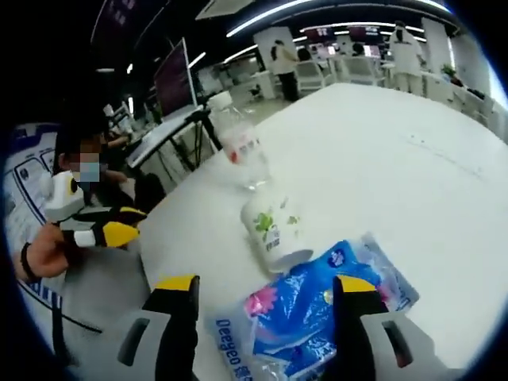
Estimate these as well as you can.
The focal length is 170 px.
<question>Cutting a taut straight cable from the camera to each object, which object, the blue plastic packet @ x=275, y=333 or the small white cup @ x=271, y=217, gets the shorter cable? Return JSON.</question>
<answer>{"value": "the blue plastic packet"}</answer>
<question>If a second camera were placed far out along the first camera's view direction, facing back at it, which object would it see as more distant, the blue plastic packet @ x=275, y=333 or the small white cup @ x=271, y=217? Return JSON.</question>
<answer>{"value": "the blue plastic packet"}</answer>
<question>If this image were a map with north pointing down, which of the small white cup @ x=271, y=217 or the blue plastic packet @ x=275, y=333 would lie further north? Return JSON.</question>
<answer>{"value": "the blue plastic packet"}</answer>
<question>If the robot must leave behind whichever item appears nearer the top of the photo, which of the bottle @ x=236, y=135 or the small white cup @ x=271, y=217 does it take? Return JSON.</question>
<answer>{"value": "the small white cup"}</answer>
